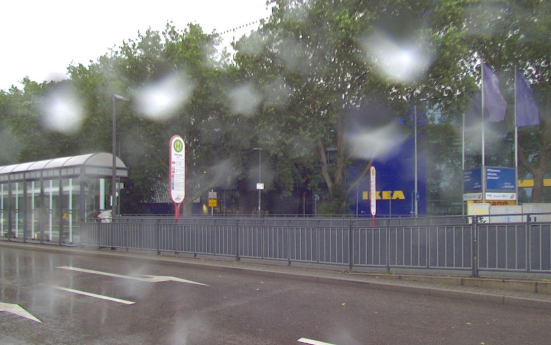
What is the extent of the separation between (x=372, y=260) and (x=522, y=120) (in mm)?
28088

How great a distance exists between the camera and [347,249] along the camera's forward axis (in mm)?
8647

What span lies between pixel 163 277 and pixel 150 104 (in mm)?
28194

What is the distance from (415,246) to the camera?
7.96m

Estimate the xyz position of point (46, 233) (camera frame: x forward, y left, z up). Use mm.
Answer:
(16185, 8438, -2176)

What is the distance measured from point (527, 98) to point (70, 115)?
36026 mm

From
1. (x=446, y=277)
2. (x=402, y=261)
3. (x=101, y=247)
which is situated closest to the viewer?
(x=446, y=277)

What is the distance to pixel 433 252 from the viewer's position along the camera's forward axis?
7.75 meters

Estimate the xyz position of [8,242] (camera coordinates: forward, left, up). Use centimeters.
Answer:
(1756, 1076, -271)

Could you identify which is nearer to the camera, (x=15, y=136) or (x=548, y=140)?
(x=548, y=140)

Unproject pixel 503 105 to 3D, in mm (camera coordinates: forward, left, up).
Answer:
(29974, -14168, 4019)

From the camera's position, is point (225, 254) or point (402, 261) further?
point (225, 254)

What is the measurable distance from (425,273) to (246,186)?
53.9 meters

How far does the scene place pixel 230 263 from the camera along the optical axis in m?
10.2

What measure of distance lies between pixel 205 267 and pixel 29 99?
58.3 m

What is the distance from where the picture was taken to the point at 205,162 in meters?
43.2

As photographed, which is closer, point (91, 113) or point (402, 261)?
point (402, 261)

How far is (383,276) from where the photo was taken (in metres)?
8.02

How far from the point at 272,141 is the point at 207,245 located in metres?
21.3

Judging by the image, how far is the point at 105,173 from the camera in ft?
49.8

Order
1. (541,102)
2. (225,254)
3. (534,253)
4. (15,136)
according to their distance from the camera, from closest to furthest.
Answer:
(534,253), (225,254), (541,102), (15,136)

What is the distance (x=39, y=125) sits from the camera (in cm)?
5066

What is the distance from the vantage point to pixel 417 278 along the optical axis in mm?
7715
